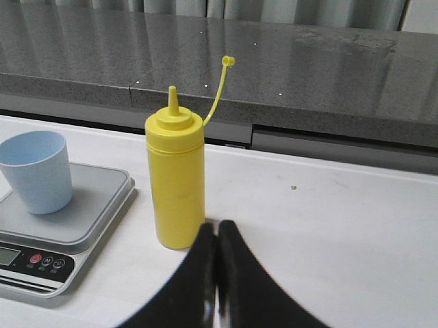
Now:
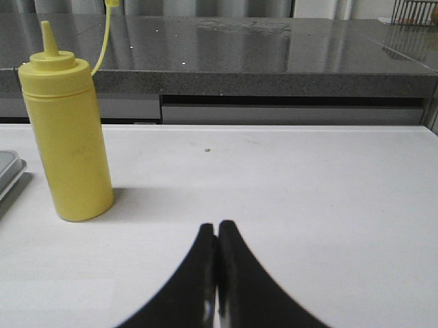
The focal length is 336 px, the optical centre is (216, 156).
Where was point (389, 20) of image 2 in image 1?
out of view
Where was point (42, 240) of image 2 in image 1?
[145, 264]
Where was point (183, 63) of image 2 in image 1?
[280, 93]
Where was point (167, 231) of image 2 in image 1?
hidden
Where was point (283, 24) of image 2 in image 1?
[389, 42]
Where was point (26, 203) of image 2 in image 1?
[132, 221]
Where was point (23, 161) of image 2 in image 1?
[132, 180]
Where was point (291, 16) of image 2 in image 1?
[399, 27]
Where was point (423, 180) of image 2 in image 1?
out of view
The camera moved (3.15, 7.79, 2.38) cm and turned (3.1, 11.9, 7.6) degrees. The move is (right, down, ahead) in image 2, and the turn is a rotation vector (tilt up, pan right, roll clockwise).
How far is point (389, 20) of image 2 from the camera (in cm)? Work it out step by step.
In image 1: out of view, so can't triangulate
Depth by eye ≈ 102.8 cm
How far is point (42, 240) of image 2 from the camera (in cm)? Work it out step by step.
In image 1: (145, 264)
Lens distortion: small
With the camera's turn undone = (145, 264) rotated by (-3.1, -11.9, -7.6) degrees = (83, 306)
Disparity in y = 306 - 240 = 66 px
Pixels from centre = 306 - 156 = 150 px
Depth = (focal length * move down - pixels from centre * move ahead) / disparity = (336 * 7.79 - 150 * 2.38) / 66 = (2617.44 - 357) / 66 = 2260.44 / 66 = 34.2 cm
